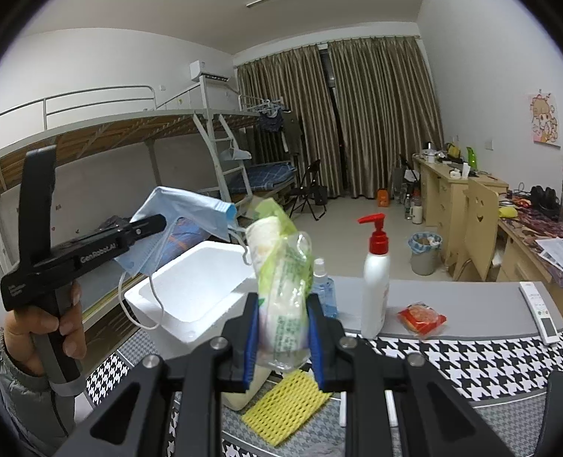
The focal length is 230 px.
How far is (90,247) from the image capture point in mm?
115

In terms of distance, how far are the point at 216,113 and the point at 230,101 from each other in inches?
83.06

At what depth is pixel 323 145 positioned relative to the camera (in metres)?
3.58

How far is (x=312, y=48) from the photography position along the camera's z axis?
2923 mm

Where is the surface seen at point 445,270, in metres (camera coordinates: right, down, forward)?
(1.359, 0.324, 1.504)

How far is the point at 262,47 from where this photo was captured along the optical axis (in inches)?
126.92

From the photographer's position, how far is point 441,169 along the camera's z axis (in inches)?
66.80

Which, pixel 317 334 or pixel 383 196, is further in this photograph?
pixel 383 196

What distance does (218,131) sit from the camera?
308.4cm

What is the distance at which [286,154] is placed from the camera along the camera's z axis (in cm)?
385.2

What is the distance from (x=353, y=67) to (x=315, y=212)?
2474 mm

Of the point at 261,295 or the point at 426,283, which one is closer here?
the point at 261,295

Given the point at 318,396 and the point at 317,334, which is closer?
the point at 317,334

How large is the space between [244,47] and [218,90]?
112.1cm

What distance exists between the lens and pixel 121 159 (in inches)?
76.06

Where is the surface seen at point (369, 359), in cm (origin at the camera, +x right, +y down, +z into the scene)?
(3.0, 4.4, 6.4)

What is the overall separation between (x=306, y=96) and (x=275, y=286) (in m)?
3.96

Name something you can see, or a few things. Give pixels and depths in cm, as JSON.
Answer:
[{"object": "held tissue pack", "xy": [282, 285], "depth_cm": 10.7}, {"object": "white foam box", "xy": [193, 285], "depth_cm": 35.4}, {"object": "table", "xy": [468, 315], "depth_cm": 29.1}]
